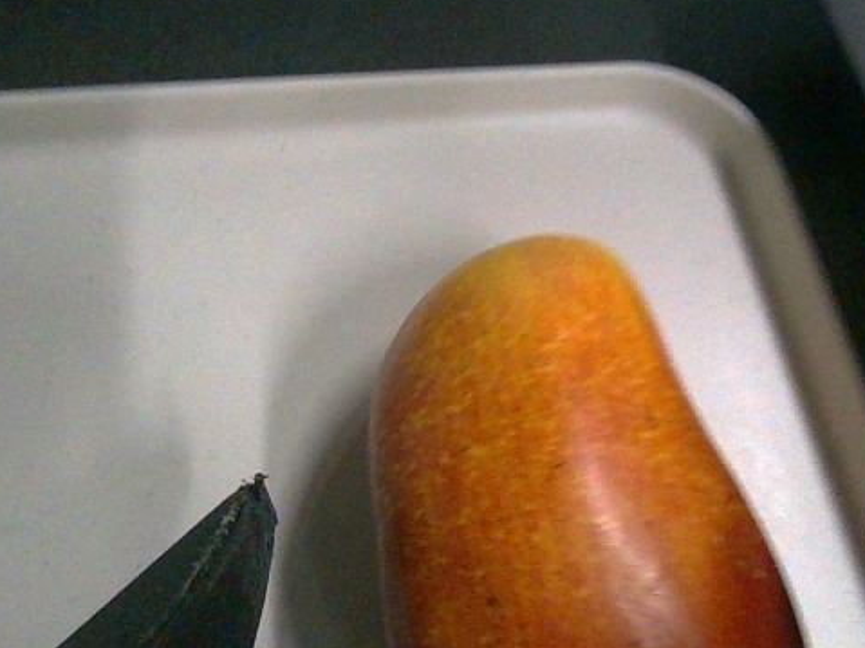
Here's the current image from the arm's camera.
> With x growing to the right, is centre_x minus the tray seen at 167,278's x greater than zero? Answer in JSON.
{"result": "yes"}
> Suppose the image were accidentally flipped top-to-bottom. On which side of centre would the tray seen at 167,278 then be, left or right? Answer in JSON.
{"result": "left"}
